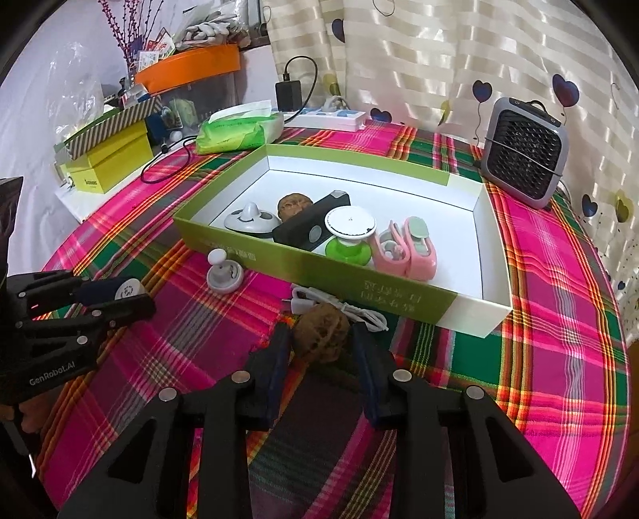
[request] Am I right that pixel <504, 337> is closer to the camera than pixel <459, 286>, or not?
[reply] yes
[request] Am I right that pixel <351, 127> is closer to the camera than pixel <270, 310>, or not?
[reply] no
[request] Am I right that pixel <219, 388> is closer to the camera than pixel <326, 286>, or not?
[reply] yes
[request] How far is pixel <348, 359> from where the picture was taken in metres? Roughly is fine.
[reply] ~0.13 m
